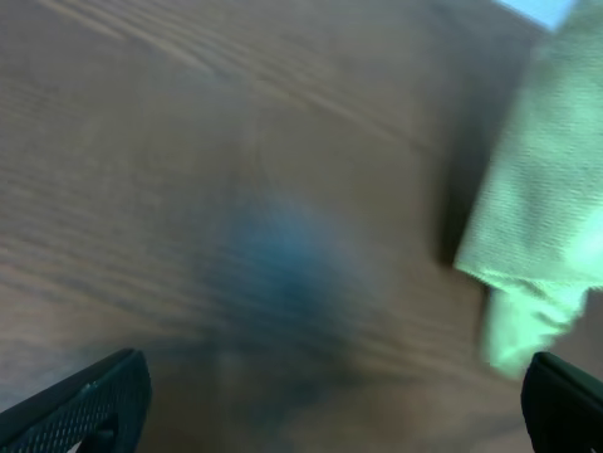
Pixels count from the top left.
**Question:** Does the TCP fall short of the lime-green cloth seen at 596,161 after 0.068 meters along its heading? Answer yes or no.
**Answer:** Yes

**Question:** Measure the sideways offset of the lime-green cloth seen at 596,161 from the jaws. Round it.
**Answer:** That's 13 centimeters to the right.

